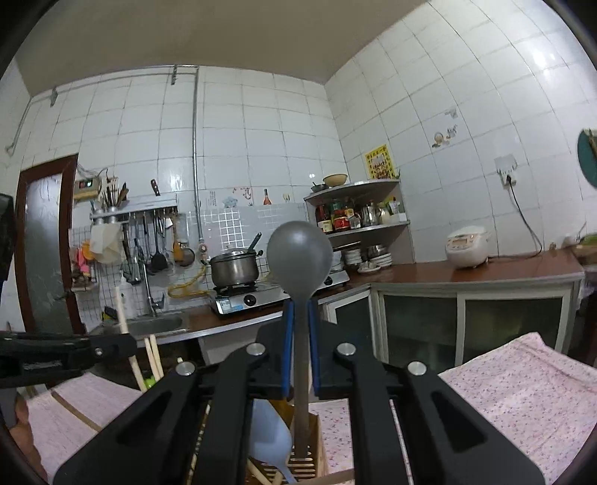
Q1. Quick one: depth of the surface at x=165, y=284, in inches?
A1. Roughly 45.8 in.

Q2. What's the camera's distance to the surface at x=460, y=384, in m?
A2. Roughly 0.234 m.

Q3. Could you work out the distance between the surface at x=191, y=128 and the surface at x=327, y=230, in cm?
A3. Roughly 126.0 cm.

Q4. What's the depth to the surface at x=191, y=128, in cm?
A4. Roughly 136.0 cm.

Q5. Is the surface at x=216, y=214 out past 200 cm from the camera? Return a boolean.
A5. False

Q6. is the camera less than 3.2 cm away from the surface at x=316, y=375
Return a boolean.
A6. False

